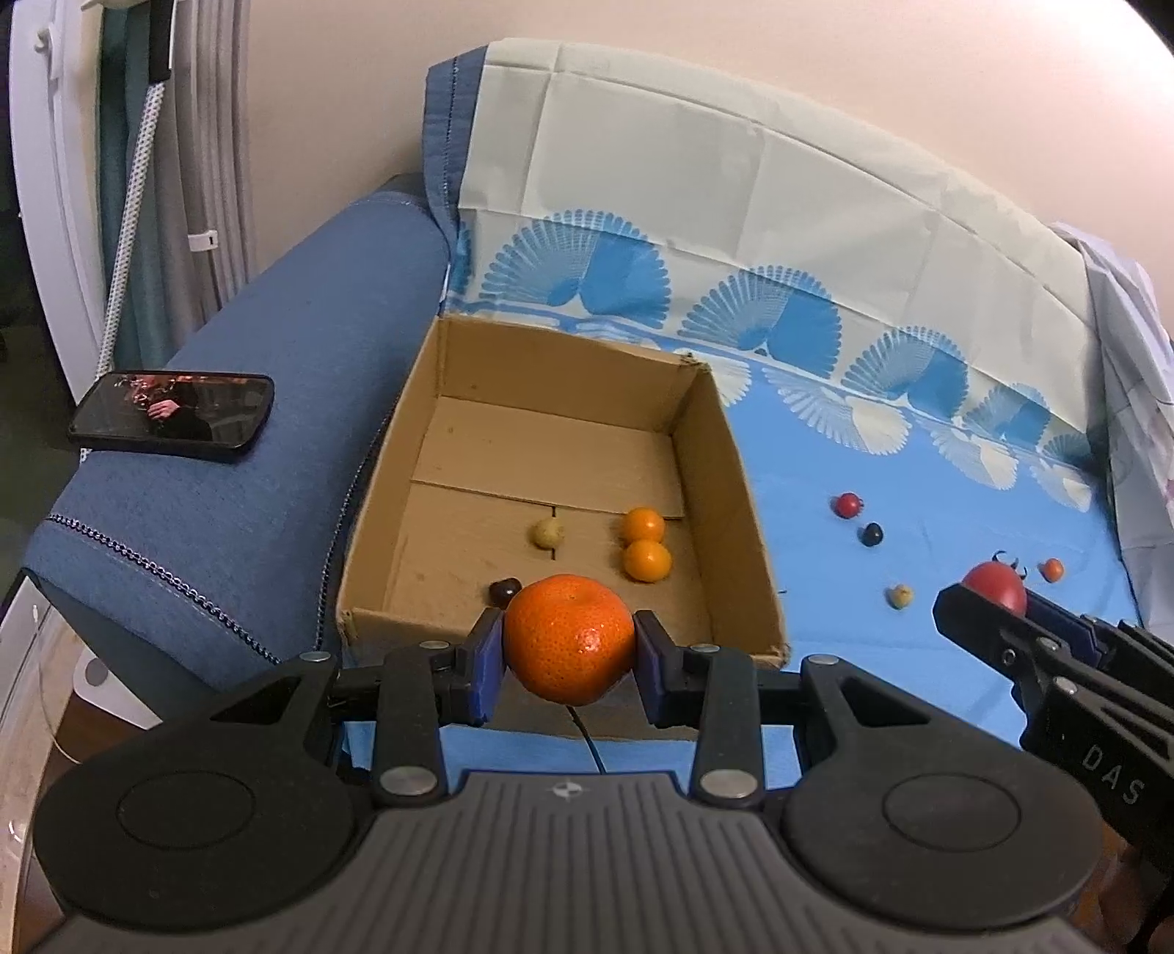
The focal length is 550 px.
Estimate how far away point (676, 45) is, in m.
0.639
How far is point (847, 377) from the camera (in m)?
0.823
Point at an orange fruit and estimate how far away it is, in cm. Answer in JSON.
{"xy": [569, 637], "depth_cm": 12.6}
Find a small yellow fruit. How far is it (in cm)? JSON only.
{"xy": [548, 534], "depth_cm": 47.0}
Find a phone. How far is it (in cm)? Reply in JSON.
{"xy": [148, 412], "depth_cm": 29.2}
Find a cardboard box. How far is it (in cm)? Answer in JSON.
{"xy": [515, 425], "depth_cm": 57.7}
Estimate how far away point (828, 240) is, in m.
0.694
